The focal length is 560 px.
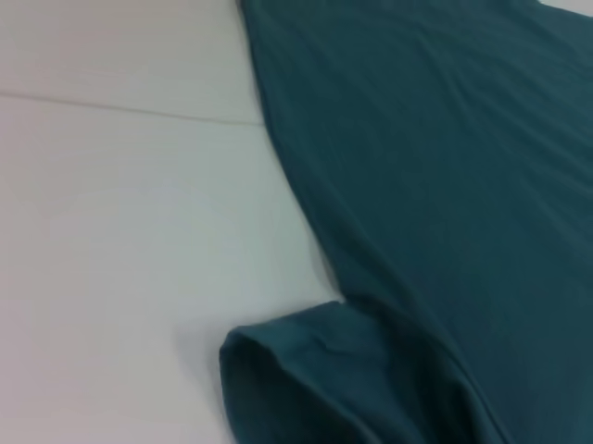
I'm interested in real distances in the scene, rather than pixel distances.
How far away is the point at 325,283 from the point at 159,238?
81 mm

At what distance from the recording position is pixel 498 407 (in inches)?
9.80

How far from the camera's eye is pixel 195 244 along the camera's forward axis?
26.3 centimetres

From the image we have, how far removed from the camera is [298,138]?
34.2cm

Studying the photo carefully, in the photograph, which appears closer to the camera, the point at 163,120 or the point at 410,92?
the point at 163,120

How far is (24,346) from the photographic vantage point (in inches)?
8.11

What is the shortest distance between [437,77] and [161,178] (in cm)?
26.2

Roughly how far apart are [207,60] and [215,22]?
0.051 m

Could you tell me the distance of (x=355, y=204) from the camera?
31.3 cm

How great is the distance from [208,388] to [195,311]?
0.116 ft

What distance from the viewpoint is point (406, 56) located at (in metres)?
0.456

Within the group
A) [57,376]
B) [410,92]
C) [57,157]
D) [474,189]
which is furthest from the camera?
[410,92]

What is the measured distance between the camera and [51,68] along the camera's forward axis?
0.316 m

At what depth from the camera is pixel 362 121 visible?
0.375m

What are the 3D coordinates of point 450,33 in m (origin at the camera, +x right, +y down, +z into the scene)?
(0.145, -0.175, 0.516)

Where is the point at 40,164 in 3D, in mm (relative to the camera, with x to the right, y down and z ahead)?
(-118, -29, 268)

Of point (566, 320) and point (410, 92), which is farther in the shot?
point (410, 92)

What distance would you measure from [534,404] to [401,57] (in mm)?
292

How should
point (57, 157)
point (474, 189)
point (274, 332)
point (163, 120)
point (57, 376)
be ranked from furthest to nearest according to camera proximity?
point (474, 189)
point (163, 120)
point (57, 157)
point (274, 332)
point (57, 376)

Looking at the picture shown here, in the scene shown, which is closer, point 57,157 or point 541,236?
point 57,157

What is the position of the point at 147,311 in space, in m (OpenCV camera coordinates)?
(-0.058, 0.035, 0.231)

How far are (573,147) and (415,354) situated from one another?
0.930 ft

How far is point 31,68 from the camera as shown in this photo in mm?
310
